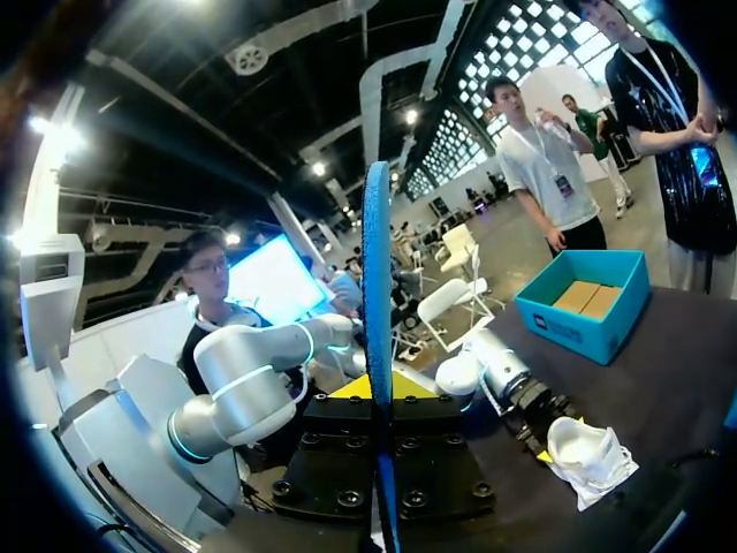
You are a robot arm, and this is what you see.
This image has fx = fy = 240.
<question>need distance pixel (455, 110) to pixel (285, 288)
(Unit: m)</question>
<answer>7.16</answer>
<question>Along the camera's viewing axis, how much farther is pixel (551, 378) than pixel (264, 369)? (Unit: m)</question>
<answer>0.16</answer>
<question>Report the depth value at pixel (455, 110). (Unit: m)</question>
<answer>5.71</answer>
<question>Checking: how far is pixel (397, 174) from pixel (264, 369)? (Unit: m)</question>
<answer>7.49</answer>
